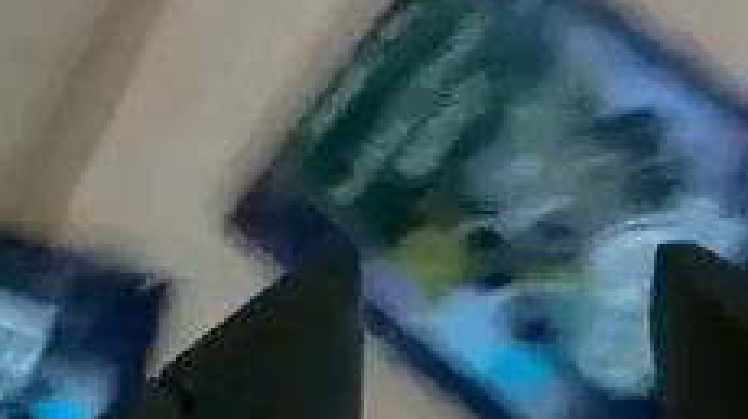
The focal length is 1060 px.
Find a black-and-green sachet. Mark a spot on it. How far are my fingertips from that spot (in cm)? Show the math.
Where the fingertips would meet: at (523, 284), depth ≈ 10.9 cm
Black-and-green sachet: at (544, 193), depth ≈ 16.2 cm
Forward = object depth − fingertip depth = 16.2 − 10.9 = 5.3 cm
Right of the fingertips ≈ 0.8 cm
Down from the fingertips ≈ -0.5 cm
Straight-line distance = √(forward² + right² + down²) = √(5.3² + 0.8² + (-0.5)²) = 5.4 cm
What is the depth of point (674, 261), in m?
0.101
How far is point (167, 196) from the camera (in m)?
0.165
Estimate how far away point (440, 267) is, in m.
0.161
